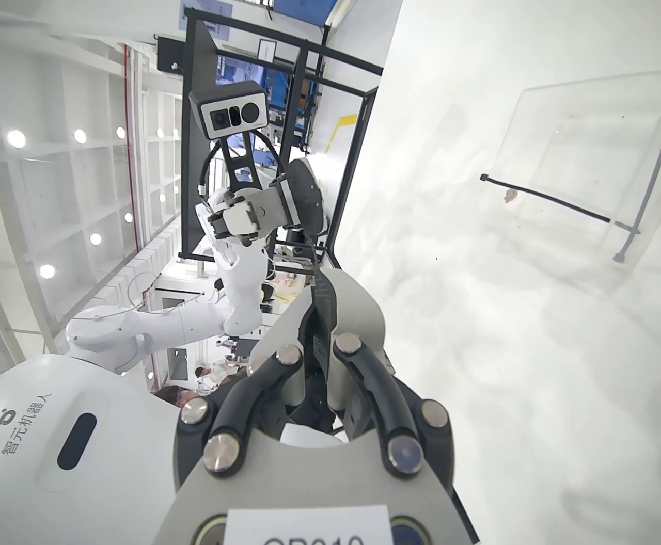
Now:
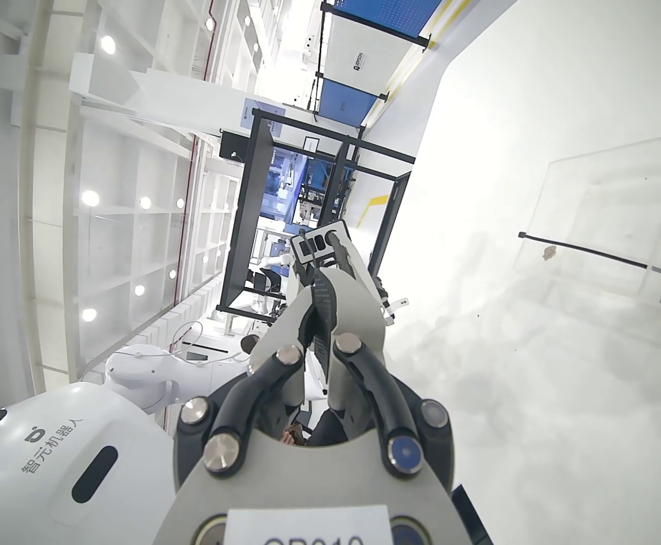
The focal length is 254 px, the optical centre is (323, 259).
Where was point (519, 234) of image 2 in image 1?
[481, 176]
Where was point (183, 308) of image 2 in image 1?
[148, 254]
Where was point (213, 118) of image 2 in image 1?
[143, 22]
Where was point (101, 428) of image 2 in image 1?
[74, 399]
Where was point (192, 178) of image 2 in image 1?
[130, 100]
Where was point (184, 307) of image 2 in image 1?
[149, 253]
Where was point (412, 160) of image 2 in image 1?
[380, 71]
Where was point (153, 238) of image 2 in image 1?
[97, 178]
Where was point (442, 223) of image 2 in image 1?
[407, 156]
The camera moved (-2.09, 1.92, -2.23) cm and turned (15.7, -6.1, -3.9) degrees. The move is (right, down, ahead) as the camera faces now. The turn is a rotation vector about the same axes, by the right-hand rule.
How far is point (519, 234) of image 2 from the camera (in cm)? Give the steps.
Match in image 1: (481, 176)
Lens distortion: too large to triangulate
Depth ≈ 25.9 cm
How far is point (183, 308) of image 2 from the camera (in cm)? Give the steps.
Match in image 1: (148, 254)
Lens distortion: small
Without the rotation = (148, 254) rotated by (-15.7, 6.1, 3.9) degrees = (180, 312)
Shift in y = 312 - 308 = 4 px, too small to triangulate
Depth ≈ 381.6 cm
